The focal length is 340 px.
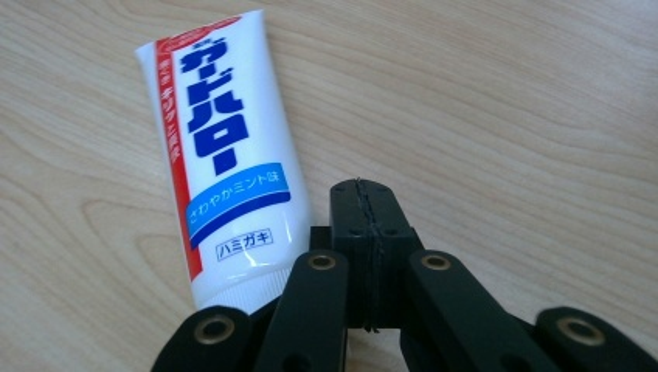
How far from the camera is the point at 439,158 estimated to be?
0.140 meters

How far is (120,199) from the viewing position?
0.132 metres

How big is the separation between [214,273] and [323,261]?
0.130ft

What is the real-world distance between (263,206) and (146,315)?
5.6 centimetres

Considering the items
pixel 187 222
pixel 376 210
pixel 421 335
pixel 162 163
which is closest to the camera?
pixel 421 335

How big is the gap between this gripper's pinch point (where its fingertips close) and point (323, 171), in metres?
0.030

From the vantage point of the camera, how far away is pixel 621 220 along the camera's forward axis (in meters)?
0.130

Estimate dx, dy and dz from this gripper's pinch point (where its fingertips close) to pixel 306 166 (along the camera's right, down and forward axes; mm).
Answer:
(-18, -14, 27)

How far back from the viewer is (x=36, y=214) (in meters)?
0.130

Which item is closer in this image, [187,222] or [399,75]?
[187,222]

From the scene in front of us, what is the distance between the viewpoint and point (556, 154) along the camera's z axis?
14.2cm

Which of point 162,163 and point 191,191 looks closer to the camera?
point 191,191

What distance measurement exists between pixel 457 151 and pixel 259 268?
0.322 ft

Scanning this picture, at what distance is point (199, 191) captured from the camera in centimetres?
11.4

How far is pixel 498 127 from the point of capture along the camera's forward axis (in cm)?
14.7

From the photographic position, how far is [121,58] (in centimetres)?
16.2

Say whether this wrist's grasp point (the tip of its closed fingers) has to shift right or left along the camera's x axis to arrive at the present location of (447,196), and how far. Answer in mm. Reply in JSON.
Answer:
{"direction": "right", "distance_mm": 39}

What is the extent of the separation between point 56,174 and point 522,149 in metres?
0.194

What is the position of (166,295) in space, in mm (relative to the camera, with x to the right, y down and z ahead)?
(-57, 39, 118)

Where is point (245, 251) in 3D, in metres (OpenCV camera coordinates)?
(-0.023, 0.018, 0.094)

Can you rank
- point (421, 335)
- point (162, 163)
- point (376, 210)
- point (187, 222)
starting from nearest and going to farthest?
point (421, 335) → point (376, 210) → point (187, 222) → point (162, 163)

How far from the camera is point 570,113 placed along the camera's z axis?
0.150m

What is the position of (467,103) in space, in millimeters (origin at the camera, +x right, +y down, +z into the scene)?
(63, -37, 152)

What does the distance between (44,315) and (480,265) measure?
15.4cm

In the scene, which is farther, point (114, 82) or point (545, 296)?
point (114, 82)

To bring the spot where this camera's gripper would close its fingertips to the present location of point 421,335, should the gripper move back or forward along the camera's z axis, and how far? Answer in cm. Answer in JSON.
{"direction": "back", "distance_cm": 4.6}

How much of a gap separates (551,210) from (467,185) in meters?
0.033
